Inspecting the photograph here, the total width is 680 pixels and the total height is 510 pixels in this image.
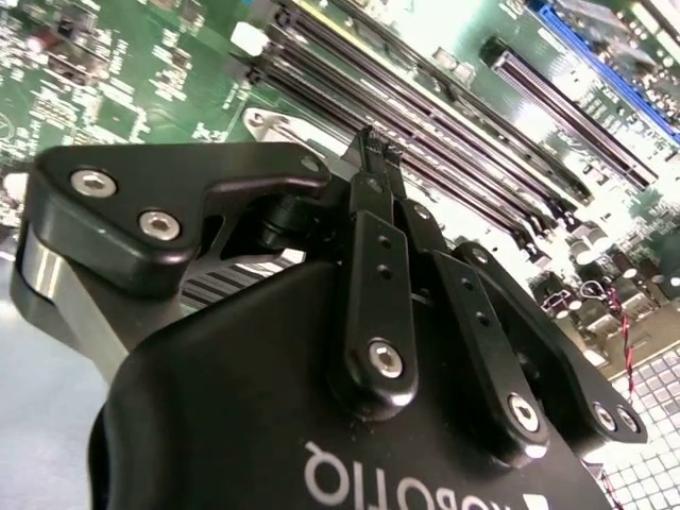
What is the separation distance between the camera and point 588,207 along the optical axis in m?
0.165

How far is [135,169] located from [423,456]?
74 millimetres

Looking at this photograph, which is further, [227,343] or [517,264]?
[517,264]

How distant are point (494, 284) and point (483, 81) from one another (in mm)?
80

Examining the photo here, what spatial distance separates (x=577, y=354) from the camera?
0.105m

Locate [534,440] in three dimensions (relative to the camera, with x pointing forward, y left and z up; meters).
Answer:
(0.071, -0.034, -0.032)

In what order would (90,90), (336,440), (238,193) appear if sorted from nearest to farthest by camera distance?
(336,440) → (238,193) → (90,90)

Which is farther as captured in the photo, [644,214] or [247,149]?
[644,214]

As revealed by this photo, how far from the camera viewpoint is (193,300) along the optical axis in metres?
0.237

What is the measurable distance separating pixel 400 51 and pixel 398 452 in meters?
0.129

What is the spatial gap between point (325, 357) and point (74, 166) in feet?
0.185

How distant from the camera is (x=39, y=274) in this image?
0.077 meters

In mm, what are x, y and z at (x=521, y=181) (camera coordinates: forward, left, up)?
(176, -77, 30)

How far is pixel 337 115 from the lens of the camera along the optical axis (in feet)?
0.524

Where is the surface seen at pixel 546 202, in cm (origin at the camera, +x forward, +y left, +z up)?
(18.1, -9.0, 2.2)

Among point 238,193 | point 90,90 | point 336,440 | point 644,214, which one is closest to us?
point 336,440

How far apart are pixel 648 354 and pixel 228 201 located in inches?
8.41

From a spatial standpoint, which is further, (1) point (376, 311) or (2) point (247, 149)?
(2) point (247, 149)

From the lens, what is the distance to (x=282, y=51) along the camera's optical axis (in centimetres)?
14.1

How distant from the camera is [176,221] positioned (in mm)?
77

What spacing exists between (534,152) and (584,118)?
0.070ft

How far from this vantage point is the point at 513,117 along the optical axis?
16.2 cm

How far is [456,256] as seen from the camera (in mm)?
128
